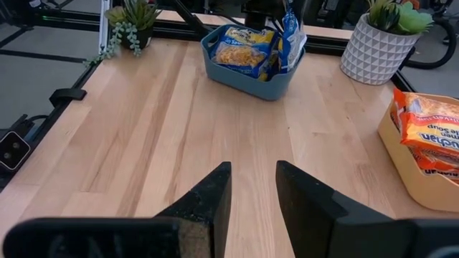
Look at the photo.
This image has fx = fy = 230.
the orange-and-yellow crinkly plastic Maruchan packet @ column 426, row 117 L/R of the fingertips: Right
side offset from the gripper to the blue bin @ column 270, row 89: 66 mm to the right
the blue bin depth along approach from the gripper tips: 358 mm
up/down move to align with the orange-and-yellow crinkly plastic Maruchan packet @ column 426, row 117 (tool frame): 47 mm down
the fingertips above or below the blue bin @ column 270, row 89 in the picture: Below
